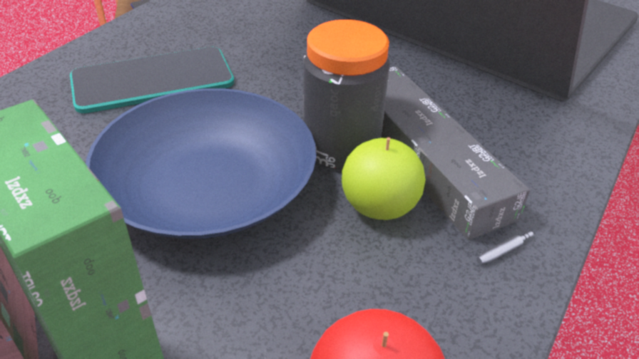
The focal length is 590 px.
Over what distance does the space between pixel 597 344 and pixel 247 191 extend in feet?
3.54

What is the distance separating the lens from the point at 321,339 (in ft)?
1.04

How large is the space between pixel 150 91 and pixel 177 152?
0.09m

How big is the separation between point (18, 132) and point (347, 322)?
0.18 meters

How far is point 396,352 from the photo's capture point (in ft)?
0.96

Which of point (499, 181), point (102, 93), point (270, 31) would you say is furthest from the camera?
point (270, 31)

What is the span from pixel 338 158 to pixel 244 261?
121 millimetres

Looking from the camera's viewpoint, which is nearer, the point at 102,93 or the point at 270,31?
the point at 102,93

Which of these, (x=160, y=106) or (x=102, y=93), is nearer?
(x=160, y=106)

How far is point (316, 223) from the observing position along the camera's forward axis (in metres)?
0.45

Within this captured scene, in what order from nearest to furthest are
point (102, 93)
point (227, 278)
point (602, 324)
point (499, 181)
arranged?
1. point (227, 278)
2. point (499, 181)
3. point (102, 93)
4. point (602, 324)

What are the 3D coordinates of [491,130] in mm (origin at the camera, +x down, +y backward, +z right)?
(-45, -546, 159)

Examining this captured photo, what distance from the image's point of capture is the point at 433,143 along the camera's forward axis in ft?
1.56

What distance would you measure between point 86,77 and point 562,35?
443mm

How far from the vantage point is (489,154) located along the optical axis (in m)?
0.47

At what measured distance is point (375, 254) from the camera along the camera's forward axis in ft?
1.42

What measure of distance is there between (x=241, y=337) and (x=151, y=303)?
0.07 metres

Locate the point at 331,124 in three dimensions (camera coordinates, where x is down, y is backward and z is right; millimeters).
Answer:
(-43, -464, 10)

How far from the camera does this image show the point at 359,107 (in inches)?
17.82

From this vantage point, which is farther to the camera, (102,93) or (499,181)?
(102,93)

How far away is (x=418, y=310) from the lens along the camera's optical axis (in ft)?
1.30

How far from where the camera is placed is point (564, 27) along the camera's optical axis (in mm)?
491

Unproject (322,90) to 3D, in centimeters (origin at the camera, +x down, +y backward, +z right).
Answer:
(-6.7, -44.7, 0.2)
